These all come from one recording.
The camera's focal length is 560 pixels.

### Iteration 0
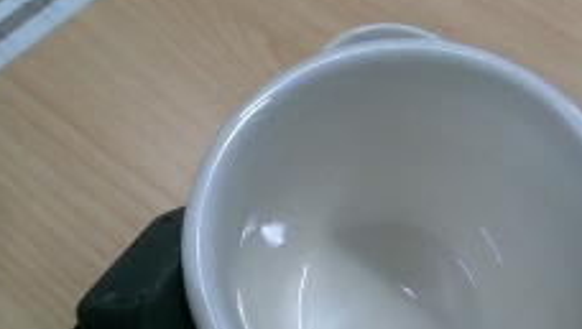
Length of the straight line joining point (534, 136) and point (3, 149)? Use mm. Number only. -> 268
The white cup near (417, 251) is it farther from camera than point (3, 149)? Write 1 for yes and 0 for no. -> 0
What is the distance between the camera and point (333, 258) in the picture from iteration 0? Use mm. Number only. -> 94

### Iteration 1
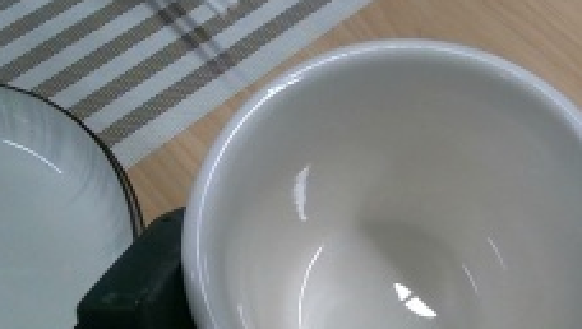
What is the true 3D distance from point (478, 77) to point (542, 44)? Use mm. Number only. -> 239
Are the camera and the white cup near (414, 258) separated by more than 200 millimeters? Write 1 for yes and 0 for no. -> 0
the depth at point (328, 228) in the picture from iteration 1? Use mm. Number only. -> 92
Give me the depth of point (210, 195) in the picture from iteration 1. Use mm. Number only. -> 72
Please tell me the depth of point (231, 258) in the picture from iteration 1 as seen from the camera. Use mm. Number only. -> 75
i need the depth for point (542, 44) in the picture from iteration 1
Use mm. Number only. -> 284
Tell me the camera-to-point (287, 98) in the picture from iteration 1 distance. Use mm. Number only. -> 77
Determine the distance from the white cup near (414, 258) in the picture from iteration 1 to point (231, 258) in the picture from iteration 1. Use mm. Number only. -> 33
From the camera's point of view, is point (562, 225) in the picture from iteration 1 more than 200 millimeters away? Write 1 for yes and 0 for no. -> 0
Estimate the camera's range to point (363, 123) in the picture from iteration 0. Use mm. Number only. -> 84
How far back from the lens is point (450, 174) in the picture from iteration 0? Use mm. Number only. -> 88
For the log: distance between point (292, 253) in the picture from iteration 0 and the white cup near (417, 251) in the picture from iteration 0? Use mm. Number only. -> 22
